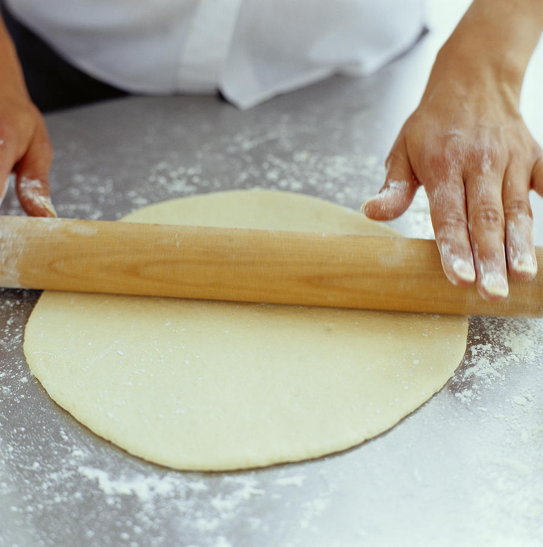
### So how far away from us is the rolled dough in this picture? (in centimetres) Return JSON.
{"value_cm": 56.5}

### Okay, and how long is the rolled dough? (in centimetres) Return JSON.
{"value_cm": 27.0}

